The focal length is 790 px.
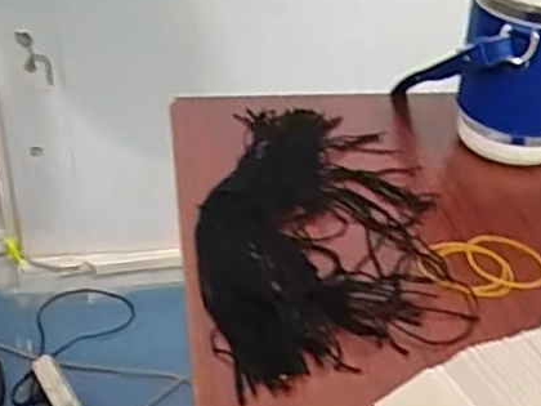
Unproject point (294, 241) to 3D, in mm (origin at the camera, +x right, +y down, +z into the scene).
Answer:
(14, 23, 466)

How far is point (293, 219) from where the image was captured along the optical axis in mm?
483

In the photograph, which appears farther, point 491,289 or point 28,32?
point 28,32

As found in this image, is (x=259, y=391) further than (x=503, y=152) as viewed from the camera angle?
No

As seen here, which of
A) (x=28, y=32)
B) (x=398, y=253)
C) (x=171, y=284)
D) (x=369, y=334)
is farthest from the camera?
(x=171, y=284)

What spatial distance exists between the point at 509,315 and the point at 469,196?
0.149 metres

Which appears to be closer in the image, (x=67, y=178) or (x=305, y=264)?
(x=305, y=264)

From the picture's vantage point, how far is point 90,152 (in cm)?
136.2

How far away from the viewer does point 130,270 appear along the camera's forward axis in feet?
4.981

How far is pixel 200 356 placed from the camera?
0.391 metres

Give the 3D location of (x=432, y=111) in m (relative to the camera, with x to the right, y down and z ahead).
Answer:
(0.137, -0.078, 0.666)

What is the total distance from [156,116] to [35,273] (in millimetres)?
447

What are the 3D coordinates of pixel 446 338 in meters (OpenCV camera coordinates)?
(0.092, 0.070, 0.410)

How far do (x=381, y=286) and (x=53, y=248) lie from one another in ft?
3.907

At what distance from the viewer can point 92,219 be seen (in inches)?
58.01

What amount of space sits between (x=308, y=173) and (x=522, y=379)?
20.2cm

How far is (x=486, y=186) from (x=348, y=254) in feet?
0.530

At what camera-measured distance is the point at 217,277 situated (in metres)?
0.429

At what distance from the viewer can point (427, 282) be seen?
0.436 meters

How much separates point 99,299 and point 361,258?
3.736ft

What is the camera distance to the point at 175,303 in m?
1.514

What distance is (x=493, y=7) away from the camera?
1.671 ft

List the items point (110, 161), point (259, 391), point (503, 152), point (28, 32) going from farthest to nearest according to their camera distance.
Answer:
point (110, 161) → point (28, 32) → point (503, 152) → point (259, 391)
